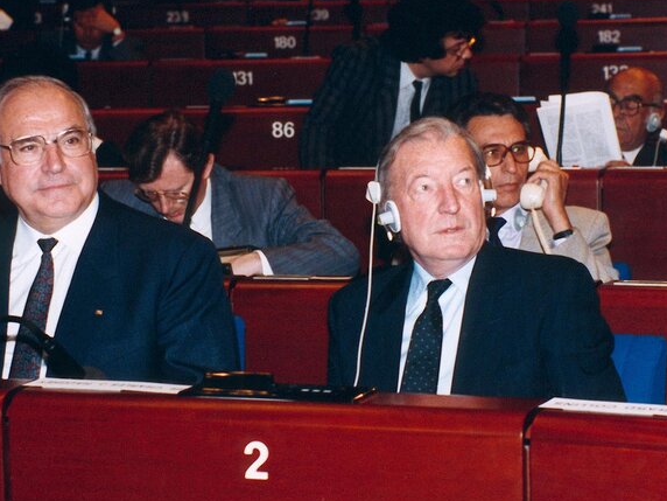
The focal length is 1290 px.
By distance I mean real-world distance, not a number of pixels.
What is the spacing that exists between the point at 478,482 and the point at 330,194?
10.5ft

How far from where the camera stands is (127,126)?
594 cm

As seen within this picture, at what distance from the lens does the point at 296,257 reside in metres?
3.76

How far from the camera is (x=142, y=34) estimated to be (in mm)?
9297

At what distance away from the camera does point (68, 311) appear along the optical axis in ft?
8.09

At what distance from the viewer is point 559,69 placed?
713cm

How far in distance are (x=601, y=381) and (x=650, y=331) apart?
22.8 inches

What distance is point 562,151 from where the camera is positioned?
199 inches

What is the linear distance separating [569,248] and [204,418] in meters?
2.11

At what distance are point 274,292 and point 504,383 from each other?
864 millimetres

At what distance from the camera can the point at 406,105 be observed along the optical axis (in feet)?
16.9

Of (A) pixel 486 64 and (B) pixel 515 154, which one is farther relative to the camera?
(A) pixel 486 64

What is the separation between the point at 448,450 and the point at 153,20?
9730 mm

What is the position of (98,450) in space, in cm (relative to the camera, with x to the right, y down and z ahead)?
(-26, 22, 141)

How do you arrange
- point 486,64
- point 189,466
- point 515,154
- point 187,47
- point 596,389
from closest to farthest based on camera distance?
1. point 189,466
2. point 596,389
3. point 515,154
4. point 486,64
5. point 187,47

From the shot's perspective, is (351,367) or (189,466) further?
(351,367)

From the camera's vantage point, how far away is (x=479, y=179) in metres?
2.62

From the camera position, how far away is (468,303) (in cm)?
242

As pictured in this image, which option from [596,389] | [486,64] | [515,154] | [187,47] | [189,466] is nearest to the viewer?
[189,466]

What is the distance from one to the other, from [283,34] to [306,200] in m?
4.82

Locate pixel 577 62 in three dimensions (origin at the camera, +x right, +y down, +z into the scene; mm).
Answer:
(1349, -1037, 7161)

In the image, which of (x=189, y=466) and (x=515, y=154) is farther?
(x=515, y=154)

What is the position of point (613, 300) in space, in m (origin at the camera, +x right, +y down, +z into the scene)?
(0.61, 0.11, 2.82)
